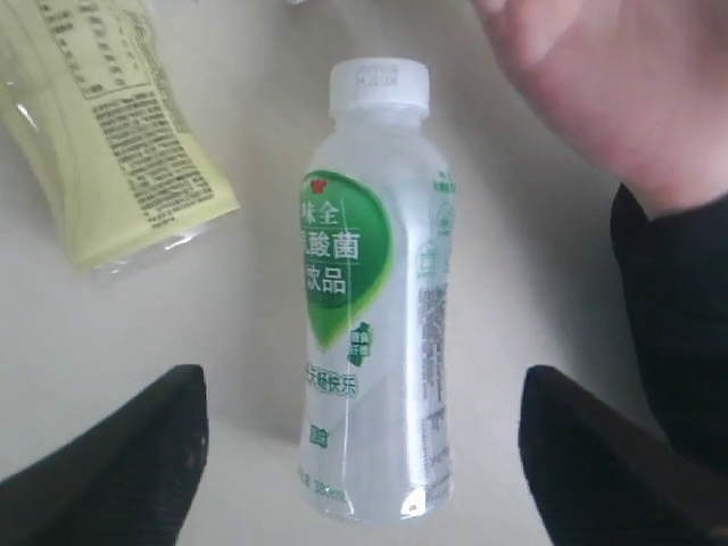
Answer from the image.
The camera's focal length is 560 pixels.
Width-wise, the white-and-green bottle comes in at 5.5 centimeters.
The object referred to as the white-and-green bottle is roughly 17.0 centimeters long.
